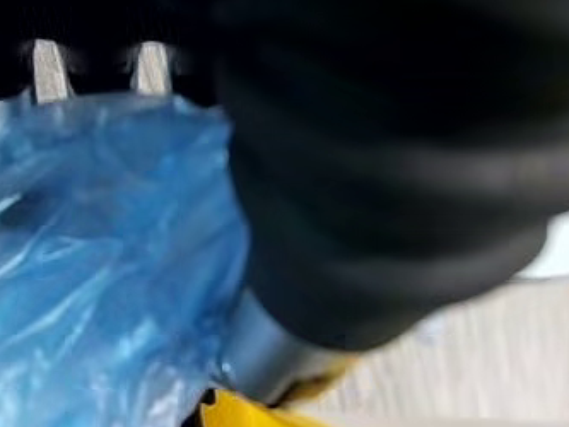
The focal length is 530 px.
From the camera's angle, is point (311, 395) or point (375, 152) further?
point (311, 395)

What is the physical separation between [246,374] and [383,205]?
0.170ft

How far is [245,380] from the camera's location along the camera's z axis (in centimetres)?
9.5

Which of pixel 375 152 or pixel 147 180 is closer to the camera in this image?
pixel 375 152

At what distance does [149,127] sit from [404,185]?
91mm

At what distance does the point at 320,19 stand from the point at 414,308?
0.035m

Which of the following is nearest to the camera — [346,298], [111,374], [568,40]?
[568,40]

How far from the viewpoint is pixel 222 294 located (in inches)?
4.02

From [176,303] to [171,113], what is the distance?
0.172 feet

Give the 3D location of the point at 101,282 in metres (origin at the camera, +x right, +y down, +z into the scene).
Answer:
(-0.037, 0.014, 0.102)

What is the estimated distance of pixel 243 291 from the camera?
8.9 centimetres

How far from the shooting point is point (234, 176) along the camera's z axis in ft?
0.222

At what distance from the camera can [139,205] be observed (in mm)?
116

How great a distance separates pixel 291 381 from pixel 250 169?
1.81 inches

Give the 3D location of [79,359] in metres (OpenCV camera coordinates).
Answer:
(-0.039, 0.028, 0.095)

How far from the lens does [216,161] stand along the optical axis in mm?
122

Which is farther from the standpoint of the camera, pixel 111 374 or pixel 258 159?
pixel 111 374

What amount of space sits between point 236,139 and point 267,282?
0.071 feet

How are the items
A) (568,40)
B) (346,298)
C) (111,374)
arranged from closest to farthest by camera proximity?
(568,40) → (346,298) → (111,374)

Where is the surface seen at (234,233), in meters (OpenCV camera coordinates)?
(-0.010, 0.004, 0.109)

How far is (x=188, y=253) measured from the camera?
0.350ft

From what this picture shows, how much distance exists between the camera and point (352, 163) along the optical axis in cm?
5.3

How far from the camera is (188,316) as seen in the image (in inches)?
3.94
